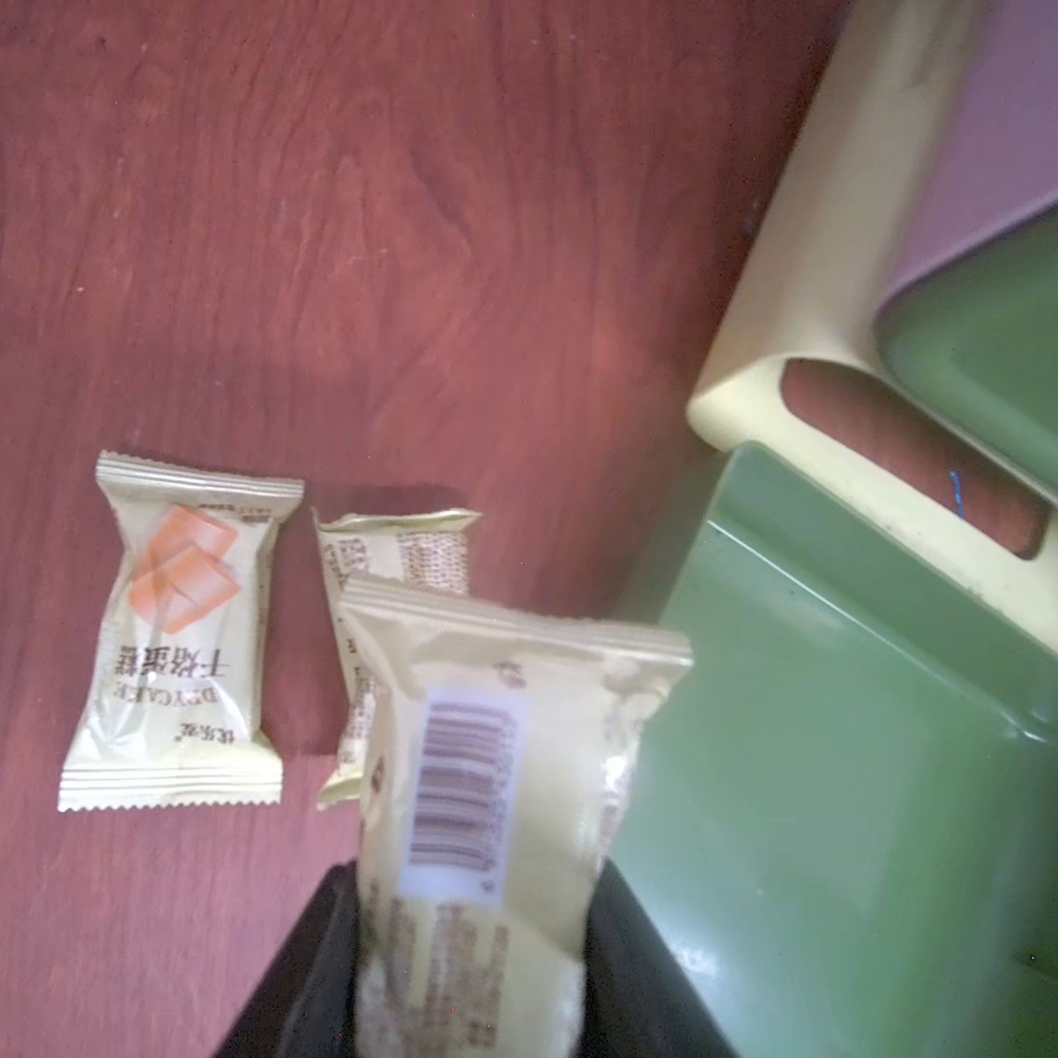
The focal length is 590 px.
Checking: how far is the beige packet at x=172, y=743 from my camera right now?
I'd estimate 16 cm.
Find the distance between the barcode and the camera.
It's 7 cm away.
